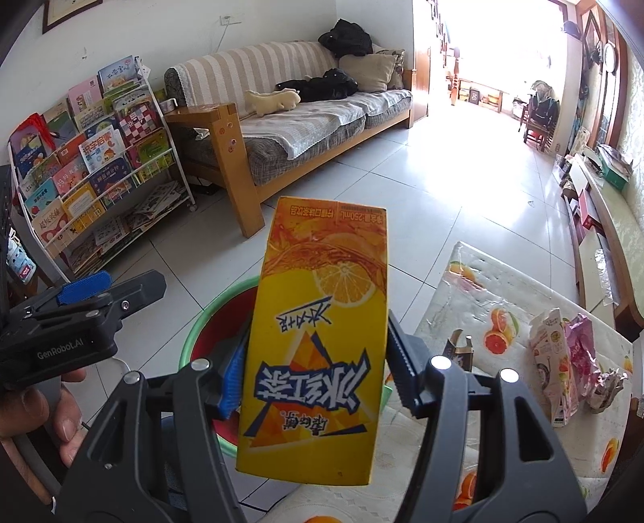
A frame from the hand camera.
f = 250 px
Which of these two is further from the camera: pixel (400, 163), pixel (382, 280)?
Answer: pixel (400, 163)
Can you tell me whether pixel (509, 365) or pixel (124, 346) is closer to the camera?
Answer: pixel (509, 365)
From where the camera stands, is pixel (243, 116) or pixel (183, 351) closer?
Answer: pixel (183, 351)
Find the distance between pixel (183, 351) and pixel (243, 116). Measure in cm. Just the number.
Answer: 139.9
